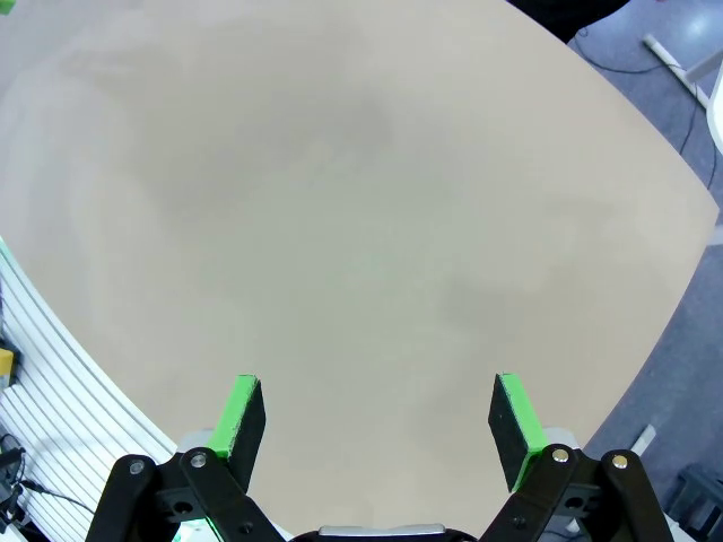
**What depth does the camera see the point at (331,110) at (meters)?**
It's about 0.372 m away.

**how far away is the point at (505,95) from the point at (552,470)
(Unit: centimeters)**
It comes to 38.0 cm.

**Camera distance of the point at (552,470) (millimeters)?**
It's roughly 84 mm from the lens.

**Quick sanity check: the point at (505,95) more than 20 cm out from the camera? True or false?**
True.

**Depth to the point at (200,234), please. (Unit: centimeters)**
Roughly 37.4 cm.

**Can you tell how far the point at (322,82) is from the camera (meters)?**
It's roughly 0.373 m from the lens.

